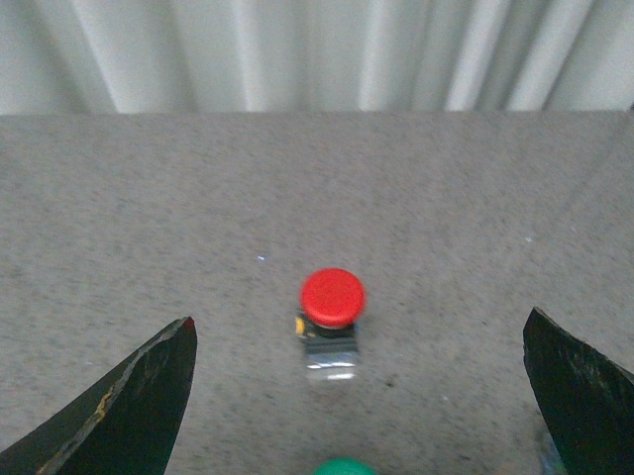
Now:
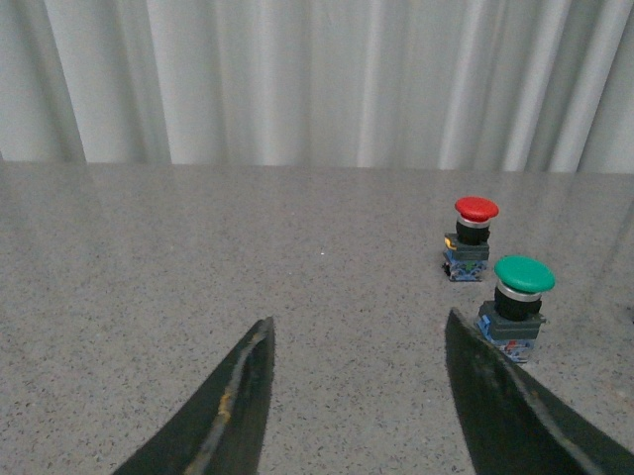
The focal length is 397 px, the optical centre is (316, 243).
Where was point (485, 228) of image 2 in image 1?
[345, 327]
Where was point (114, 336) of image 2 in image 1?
out of view
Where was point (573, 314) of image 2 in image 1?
[463, 435]
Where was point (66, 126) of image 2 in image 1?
out of view
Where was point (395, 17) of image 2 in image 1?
out of view
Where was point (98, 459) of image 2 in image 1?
out of view
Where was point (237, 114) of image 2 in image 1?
[58, 41]
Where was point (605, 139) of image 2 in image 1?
[587, 65]
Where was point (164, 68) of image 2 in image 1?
out of view
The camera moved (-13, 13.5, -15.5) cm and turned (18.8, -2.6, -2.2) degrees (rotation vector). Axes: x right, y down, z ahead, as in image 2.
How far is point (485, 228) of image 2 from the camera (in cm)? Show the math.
Match in image 1: (345, 327)
Lens distortion: small
Without the rotation = (345, 327) rotated by (-18.8, 2.6, 2.2) degrees = (362, 482)
Disparity in y = 482 - 228 = 254 px
Pixels from centre = 482 - 243 = 239 px
Depth = (focal length × move down - pixels from centre × move ahead) / disparity = (397 × 13.5 - 239 × (-15.5)) / 254 = (5359.5 - (-3704.5)) / 254 = 9064 / 254 = 35.7 cm
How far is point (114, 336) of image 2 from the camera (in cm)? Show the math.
Match in image 1: out of view, so can't triangulate
Depth ≈ 31.3 cm
